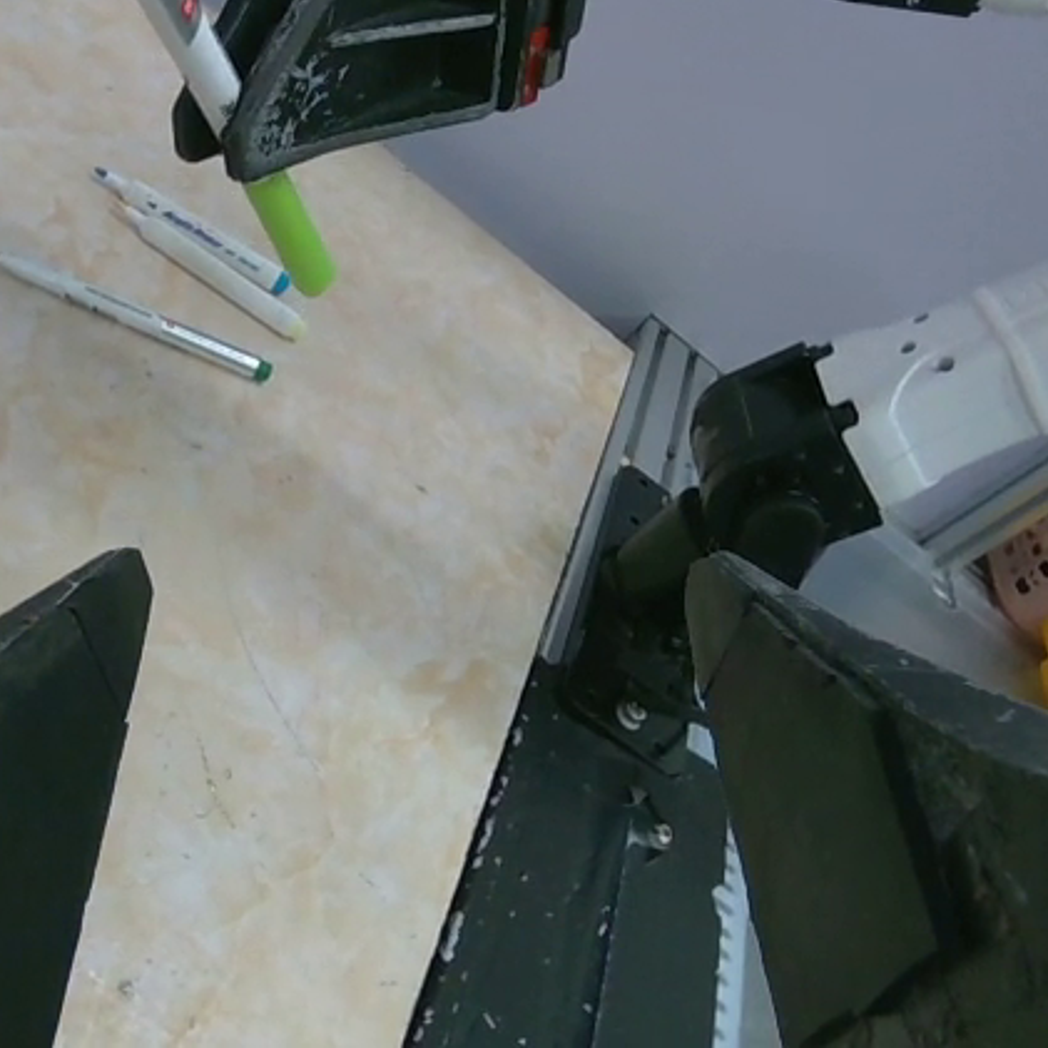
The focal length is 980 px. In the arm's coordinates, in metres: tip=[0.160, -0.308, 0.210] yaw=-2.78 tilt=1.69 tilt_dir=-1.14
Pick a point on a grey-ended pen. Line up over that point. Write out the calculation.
Grey-ended pen: pixel (56, 282)
Where the gripper would land: (66, 986)
Offset right in the picture ~ -0.085 m
Offset up in the picture ~ 0.264 m
Picture right, in the arm's axes = (cos(yaw), sin(yaw)) = (cos(-2.78), sin(-2.78)) = (-0.935, -0.354)
Picture up, in the arm's axes = (-sin(yaw), cos(yaw)) = (0.354, -0.935)
Move = offset right * picture right + offset up * picture up = -0.085 * (-0.935, -0.354) + 0.264 * (0.354, -0.935) = (0.173, -0.217) m
Target = tip + move = (0.160, -0.308) + (0.173, -0.217) = (0.333, -0.525) m
Length of the move = sqrt(0.173**2 + (-0.217)**2) = 0.278 m
Lined up before the move (within 0.02 m)? 0.278 >= 0.02, so no
